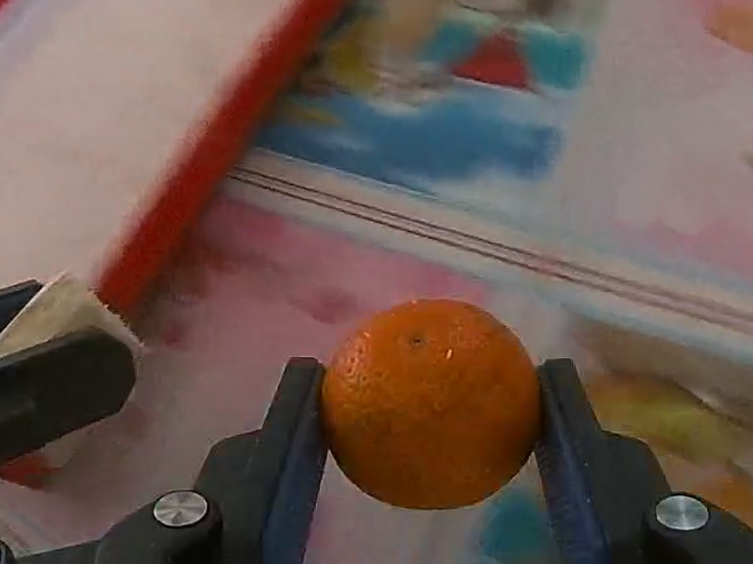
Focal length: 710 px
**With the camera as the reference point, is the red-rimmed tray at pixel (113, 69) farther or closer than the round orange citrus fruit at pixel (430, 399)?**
Farther

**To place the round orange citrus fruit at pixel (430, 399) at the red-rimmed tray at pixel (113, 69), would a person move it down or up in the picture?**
Up

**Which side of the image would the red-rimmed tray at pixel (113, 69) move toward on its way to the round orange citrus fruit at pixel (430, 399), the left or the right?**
Right

